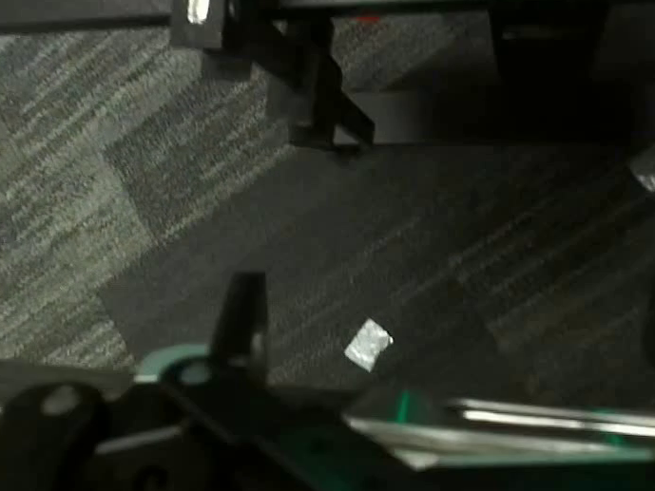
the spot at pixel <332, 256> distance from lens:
45.1in
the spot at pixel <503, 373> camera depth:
41.4in
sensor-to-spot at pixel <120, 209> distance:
49.5in
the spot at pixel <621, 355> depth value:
39.7in
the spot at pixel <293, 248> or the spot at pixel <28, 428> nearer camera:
the spot at pixel <28, 428>
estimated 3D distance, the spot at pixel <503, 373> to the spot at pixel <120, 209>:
28.2in
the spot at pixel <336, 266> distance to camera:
45.0in
